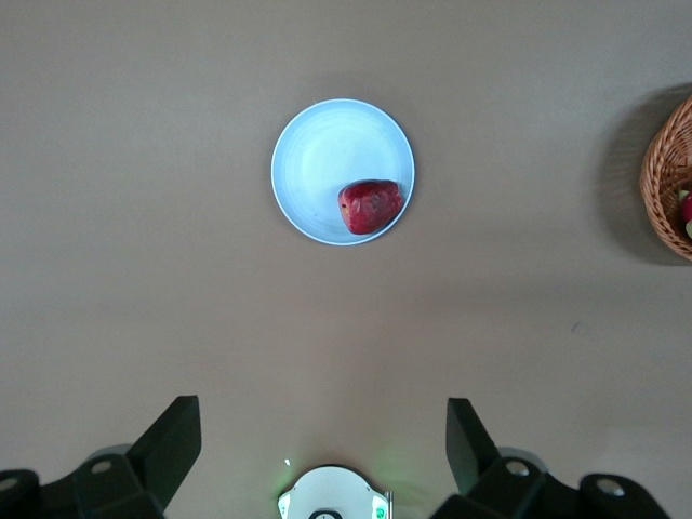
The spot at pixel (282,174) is 0.7 in above the table.
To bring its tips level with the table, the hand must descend 18.3 in.
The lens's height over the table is 24.0 in.
